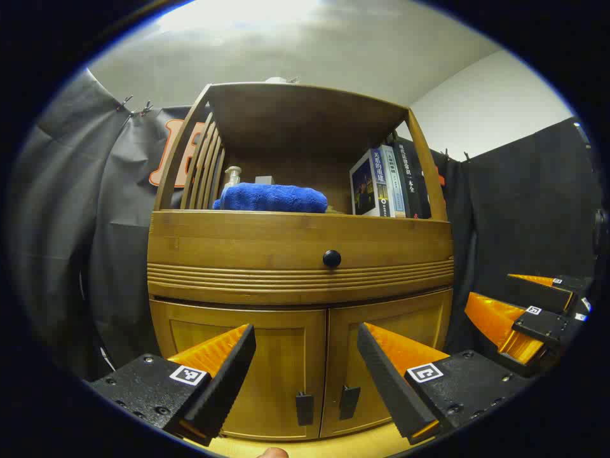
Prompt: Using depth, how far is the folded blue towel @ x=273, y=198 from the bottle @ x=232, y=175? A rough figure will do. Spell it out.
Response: twenty-eight centimetres

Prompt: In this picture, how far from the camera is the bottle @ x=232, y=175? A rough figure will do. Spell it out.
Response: fifty-one centimetres

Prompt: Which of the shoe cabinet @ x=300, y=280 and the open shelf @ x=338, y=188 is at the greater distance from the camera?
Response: the open shelf

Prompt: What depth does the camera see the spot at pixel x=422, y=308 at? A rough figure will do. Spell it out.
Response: twenty-nine centimetres

